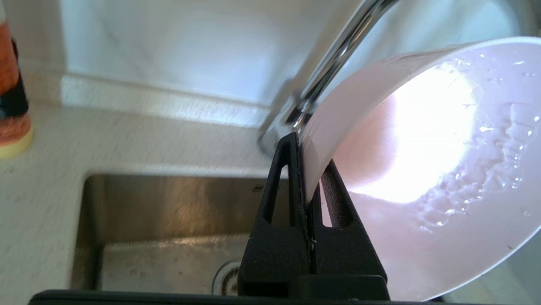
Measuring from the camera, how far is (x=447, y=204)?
0.580 ft

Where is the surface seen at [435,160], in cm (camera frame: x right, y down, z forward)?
(10.3, 0.5, 17.2)

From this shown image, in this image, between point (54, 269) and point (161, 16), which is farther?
point (161, 16)

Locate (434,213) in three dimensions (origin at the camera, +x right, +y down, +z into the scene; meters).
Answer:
(0.107, 0.040, 0.179)

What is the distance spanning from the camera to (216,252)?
53.6 centimetres

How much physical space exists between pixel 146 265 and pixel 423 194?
0.462 m

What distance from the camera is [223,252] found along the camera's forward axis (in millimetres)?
542

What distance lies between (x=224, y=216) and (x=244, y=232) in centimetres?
9.2

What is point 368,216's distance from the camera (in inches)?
7.08

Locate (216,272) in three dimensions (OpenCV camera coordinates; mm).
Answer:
(-101, 223, 515)

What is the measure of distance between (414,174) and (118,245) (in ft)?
1.592

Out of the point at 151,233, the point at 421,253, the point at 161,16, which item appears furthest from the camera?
the point at 151,233

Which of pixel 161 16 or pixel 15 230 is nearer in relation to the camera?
pixel 15 230

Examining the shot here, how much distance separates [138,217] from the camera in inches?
17.34

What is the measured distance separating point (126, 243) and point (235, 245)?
0.199 m

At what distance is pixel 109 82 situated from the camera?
1.302 ft

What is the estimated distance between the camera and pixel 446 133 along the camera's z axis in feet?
0.536

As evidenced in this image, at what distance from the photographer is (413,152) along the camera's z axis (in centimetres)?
17.2

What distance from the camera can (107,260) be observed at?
1.499 ft

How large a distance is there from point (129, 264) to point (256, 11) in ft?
1.465

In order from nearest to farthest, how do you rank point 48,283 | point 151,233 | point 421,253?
point 421,253, point 48,283, point 151,233

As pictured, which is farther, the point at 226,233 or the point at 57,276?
the point at 226,233
